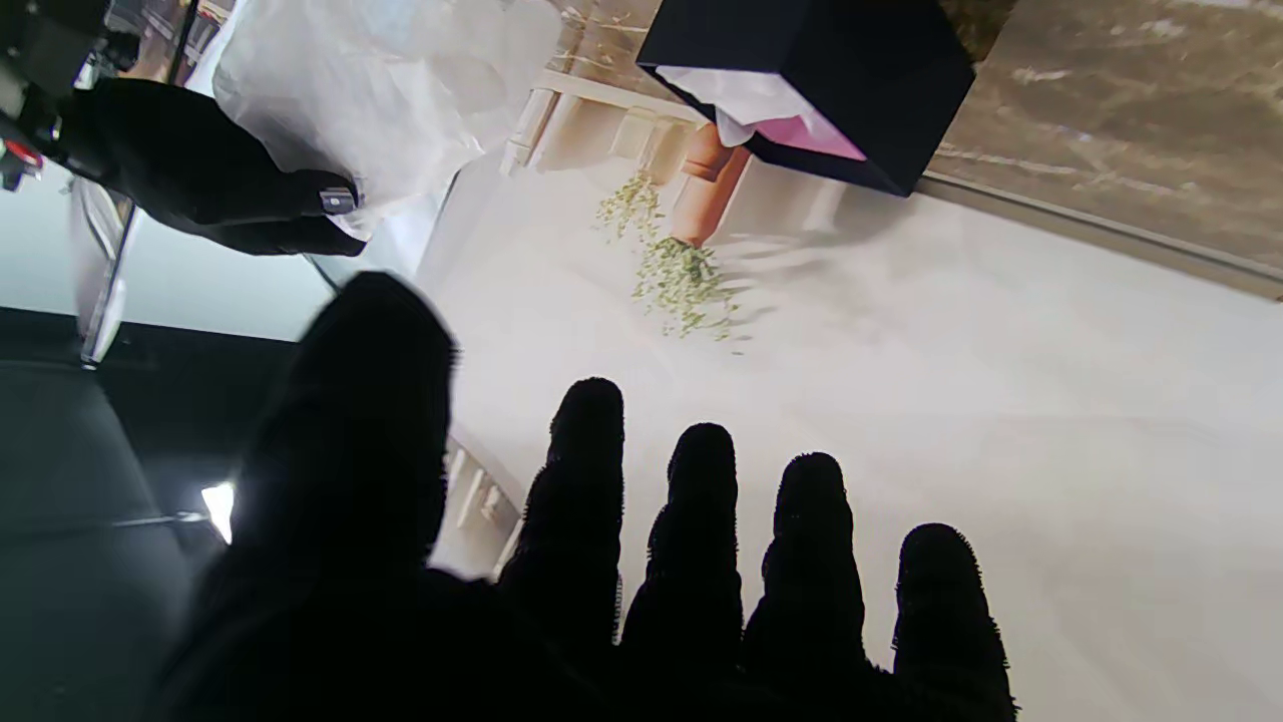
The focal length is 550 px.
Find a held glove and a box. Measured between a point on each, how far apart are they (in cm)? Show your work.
Held glove: pixel (391, 91), depth ≈ 26.4 cm
Box: pixel (812, 91), depth ≈ 24.4 cm
Gap across the image ≈ 19.8 cm
Depth gap = 26.4 - 24.4 = 2.0 cm
Distance = √(gap across the image² + depth gap²) = √(19.8² + 2.0²) = 19.9 cm
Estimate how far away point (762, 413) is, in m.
0.668
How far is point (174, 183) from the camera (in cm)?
26.1
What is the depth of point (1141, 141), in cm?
29.2
